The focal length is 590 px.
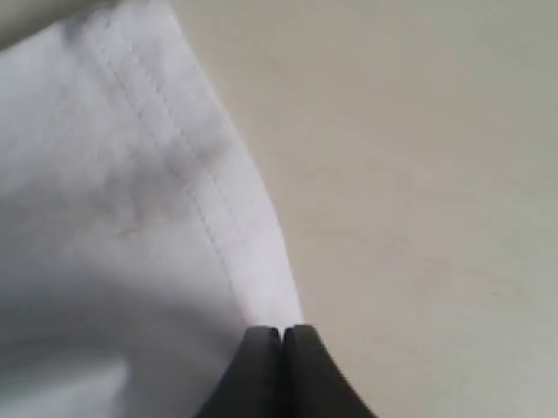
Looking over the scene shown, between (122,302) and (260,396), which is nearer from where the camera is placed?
(260,396)

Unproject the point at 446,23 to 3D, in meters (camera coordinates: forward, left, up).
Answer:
(0.157, -0.044, 0.049)

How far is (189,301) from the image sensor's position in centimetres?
13.8

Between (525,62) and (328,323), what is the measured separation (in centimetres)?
8.7

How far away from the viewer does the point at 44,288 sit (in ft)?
0.440

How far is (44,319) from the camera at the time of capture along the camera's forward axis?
13.4 centimetres

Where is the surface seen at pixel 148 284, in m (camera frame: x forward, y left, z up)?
(0.137, 0.030, -0.017)

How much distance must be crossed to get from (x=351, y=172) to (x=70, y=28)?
0.244 feet

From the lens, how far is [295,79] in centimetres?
14.8

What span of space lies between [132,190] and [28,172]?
2.4 centimetres

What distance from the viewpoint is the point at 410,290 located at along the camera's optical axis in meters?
0.149

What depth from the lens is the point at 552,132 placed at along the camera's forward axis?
160mm

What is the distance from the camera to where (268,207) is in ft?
0.471

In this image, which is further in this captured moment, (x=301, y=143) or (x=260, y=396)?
(x=301, y=143)

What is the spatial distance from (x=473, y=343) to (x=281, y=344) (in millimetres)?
67

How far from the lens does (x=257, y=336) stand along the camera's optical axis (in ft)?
0.359

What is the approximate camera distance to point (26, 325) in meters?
0.133

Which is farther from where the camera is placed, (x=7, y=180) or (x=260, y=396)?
(x=7, y=180)

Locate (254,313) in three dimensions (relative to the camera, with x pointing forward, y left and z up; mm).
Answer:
(140, 6, -25)

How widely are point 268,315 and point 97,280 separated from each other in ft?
0.131

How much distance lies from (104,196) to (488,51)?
105 mm
